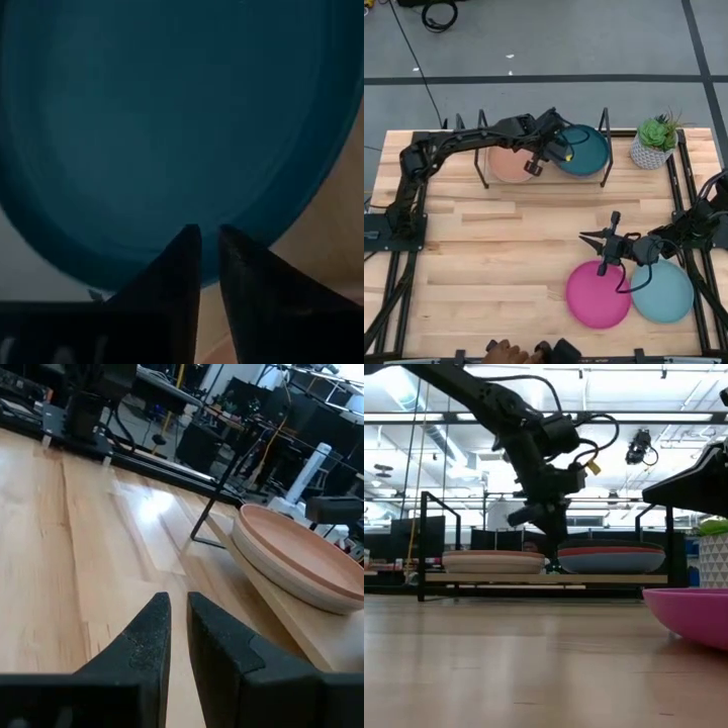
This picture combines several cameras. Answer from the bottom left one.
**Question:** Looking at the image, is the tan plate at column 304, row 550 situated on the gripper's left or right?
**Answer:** right

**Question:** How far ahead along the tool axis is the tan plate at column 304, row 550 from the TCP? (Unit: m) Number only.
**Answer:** 0.324

